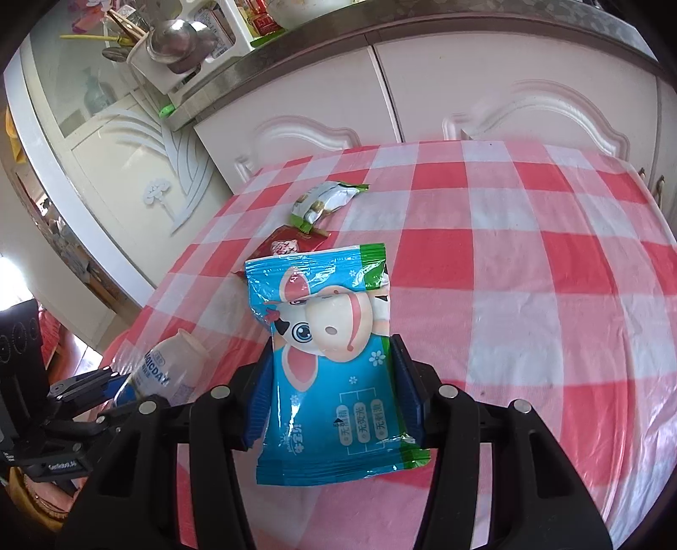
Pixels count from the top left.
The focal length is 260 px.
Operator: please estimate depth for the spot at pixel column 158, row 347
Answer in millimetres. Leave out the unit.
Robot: 134
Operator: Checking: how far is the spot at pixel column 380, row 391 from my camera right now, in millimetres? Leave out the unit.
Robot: 102
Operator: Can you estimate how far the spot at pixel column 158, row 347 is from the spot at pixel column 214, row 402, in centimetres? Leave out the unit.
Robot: 9.8
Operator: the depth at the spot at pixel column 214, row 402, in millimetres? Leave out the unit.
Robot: 70
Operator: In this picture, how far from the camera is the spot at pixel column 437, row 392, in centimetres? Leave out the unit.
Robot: 7.7
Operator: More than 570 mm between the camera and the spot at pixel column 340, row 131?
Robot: no
